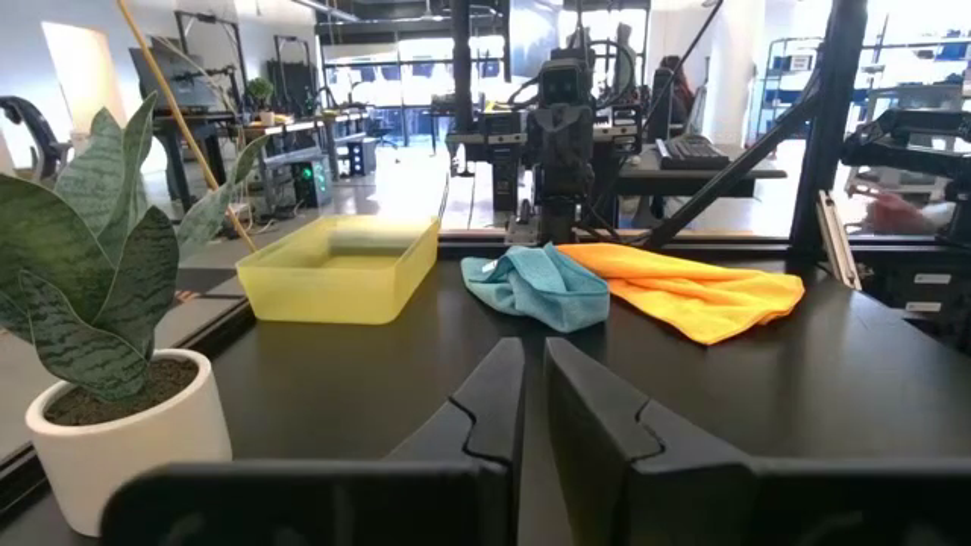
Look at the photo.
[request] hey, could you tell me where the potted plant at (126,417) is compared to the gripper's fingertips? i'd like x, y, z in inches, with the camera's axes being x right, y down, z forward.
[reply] -8.5, 2.4, 6.6
